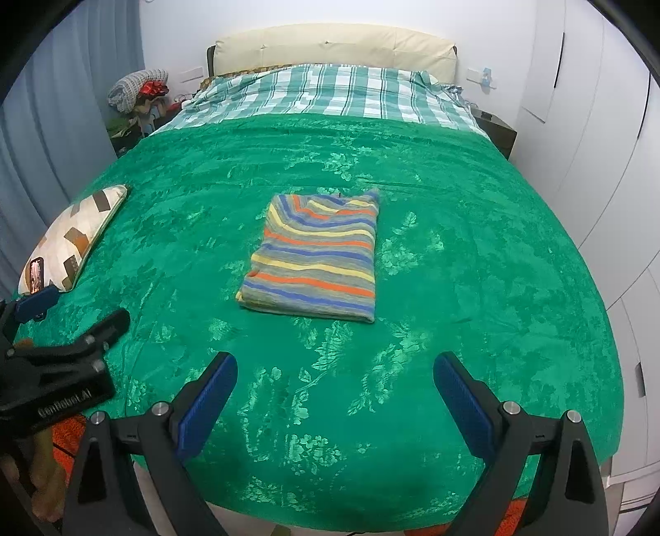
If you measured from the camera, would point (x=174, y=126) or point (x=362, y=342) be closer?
point (x=362, y=342)
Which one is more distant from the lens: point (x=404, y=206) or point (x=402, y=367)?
point (x=404, y=206)
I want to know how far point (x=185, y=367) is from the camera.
around 0.294 metres
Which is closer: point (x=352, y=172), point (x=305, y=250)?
point (x=305, y=250)
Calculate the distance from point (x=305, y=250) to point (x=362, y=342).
around 0.174 metres
